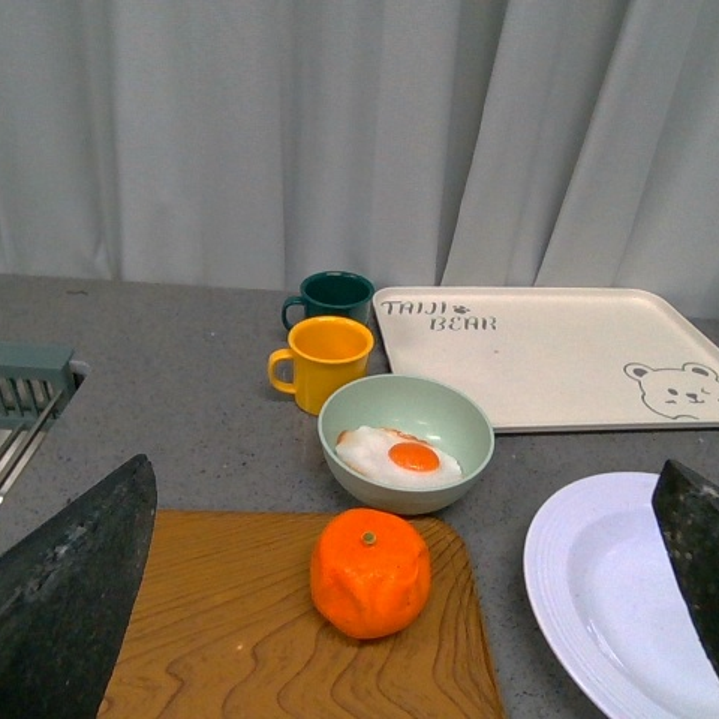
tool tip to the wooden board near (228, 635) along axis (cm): 14.9
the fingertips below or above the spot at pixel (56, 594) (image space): above
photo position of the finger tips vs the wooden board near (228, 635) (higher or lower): higher
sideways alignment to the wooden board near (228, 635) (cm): 8.0 to the left
